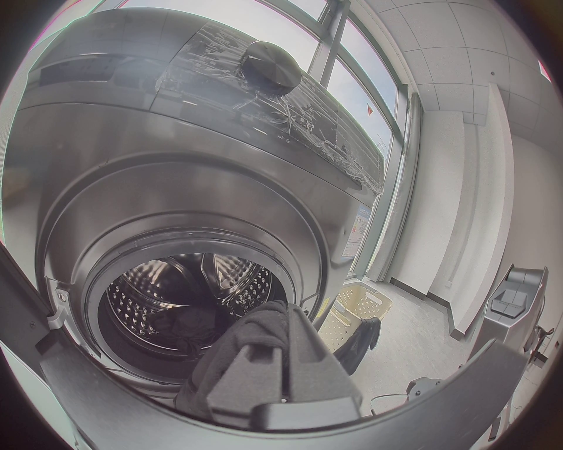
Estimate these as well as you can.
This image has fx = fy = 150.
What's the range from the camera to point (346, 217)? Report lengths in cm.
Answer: Maybe 24.4 centimeters.
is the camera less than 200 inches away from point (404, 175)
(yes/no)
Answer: yes
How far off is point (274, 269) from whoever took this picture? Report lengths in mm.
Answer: Maybe 197 millimeters.
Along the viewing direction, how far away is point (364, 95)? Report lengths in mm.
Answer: Its depth is about 1061 millimeters.
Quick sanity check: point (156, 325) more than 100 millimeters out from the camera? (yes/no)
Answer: yes
